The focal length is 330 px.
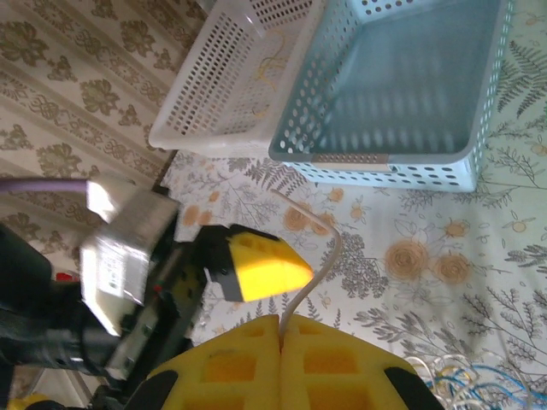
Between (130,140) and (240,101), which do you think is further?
(130,140)

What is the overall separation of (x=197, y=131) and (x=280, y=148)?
25.0 cm

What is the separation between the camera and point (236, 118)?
1.932 ft

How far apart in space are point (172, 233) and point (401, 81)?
1.181 ft

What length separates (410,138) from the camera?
37.5 centimetres

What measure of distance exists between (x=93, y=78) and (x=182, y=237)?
1.144ft

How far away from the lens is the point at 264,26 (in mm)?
640

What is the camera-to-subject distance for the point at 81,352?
0.191 m

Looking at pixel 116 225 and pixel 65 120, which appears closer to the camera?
pixel 116 225

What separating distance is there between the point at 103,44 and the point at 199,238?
1.841 ft

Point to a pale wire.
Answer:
[336,245]

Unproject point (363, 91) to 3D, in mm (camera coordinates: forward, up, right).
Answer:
(445, 151, 117)

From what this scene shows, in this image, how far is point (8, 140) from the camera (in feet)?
1.776

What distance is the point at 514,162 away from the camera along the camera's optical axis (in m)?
0.304

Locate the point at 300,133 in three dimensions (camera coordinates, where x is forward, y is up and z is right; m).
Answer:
(0.414, 0.088, 0.030)

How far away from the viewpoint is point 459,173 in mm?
282

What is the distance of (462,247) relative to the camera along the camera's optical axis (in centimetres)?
30.0

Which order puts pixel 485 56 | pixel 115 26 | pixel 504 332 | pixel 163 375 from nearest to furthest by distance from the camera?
1. pixel 163 375
2. pixel 504 332
3. pixel 485 56
4. pixel 115 26
